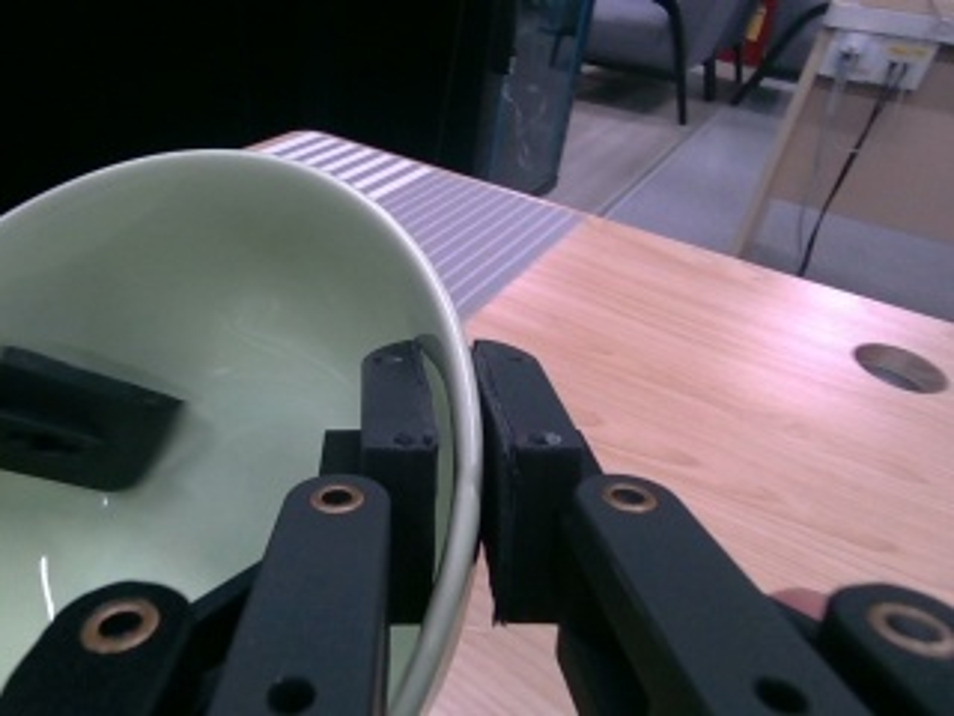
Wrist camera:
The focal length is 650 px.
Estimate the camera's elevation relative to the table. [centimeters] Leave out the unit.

22.4

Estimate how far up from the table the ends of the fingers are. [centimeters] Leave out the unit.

15.2

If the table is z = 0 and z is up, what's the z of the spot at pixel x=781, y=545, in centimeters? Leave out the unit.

0.0

